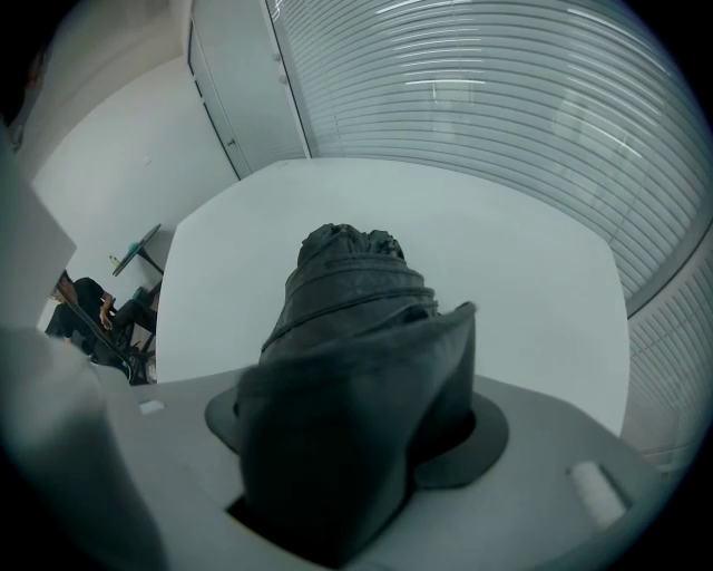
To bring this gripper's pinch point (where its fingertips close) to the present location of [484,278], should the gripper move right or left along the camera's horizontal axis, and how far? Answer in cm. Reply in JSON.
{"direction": "right", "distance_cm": 13.3}

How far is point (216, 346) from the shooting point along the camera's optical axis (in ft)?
0.51

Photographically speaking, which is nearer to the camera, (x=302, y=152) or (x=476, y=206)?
(x=476, y=206)

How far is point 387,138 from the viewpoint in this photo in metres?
0.34

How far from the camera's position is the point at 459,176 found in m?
0.26

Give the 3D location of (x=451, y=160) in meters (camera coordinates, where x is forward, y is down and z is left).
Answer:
(0.283, -0.260, -0.201)

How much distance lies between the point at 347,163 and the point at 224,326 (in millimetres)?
477

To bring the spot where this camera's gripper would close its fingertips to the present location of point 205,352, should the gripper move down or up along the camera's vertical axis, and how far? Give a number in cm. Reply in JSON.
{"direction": "down", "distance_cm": 3.1}

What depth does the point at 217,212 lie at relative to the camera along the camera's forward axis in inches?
17.20

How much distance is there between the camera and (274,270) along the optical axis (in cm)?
20.7

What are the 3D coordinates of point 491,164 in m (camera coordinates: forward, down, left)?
(0.233, -0.229, -0.261)

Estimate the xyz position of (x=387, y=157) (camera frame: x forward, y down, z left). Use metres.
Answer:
(0.376, -0.325, -0.078)

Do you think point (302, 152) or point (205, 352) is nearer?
point (205, 352)

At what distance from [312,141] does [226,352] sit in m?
0.67

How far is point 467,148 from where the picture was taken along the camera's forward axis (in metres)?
0.25

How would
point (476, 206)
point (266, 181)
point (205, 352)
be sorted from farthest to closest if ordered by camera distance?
1. point (266, 181)
2. point (476, 206)
3. point (205, 352)

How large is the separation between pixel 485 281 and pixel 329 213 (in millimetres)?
237

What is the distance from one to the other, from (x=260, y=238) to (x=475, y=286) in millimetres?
317

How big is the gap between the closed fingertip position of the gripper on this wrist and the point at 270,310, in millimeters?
111

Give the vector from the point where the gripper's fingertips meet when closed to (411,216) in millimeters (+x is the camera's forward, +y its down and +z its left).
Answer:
(111, -143, -82)

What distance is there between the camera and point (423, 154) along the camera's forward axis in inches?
12.36

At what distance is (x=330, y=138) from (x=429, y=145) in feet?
1.06

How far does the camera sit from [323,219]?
25.5cm

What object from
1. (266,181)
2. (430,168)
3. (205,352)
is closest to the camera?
(205,352)

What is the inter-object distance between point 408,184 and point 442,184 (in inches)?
2.44

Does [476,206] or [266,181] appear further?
[266,181]

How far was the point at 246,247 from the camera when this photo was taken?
258 millimetres
